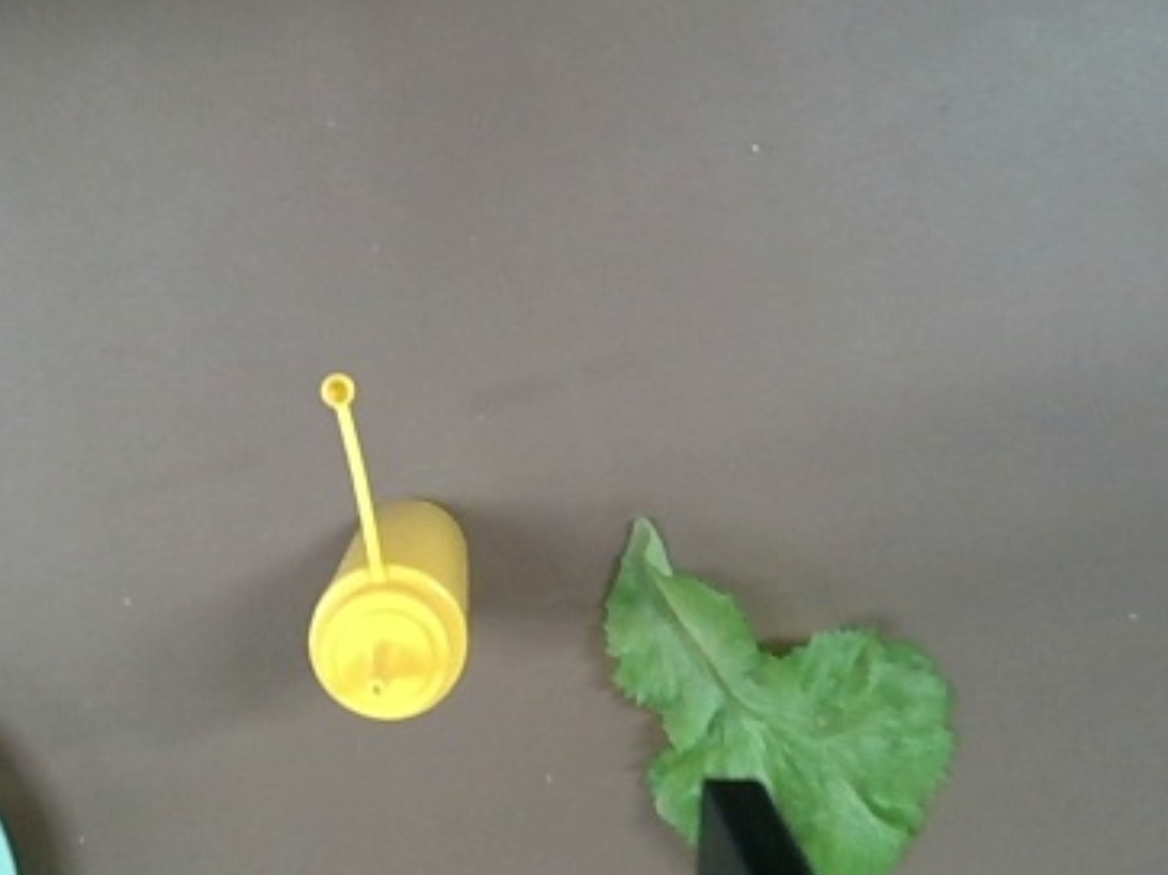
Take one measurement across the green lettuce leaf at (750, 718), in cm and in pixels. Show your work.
True size ≈ 14.1 cm
Edge pixels: (612, 654), (927, 802)
Size in the image = √((927 - 612)² + (802 - 654)²) = 348 px
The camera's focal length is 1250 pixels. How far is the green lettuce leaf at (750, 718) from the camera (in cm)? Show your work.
Depth = focal length · true size / size in the image = 1250 · 14.1 / 348 = 50.6 cm
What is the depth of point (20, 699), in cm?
51.9
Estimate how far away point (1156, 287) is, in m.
0.497
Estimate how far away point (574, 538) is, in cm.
50.9
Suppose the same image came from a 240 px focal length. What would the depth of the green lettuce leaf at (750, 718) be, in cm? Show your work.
Depth = focal length · true size / size in the image = 240 · 14.1 / 348 = 9.7 cm
